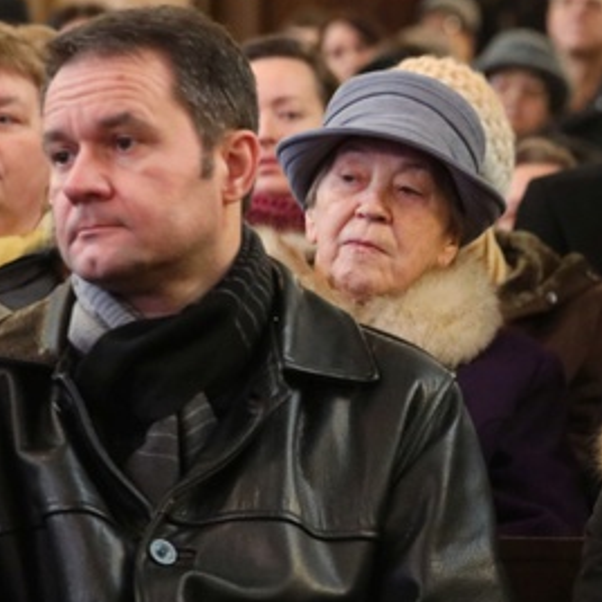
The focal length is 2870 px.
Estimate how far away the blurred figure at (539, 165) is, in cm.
757.8
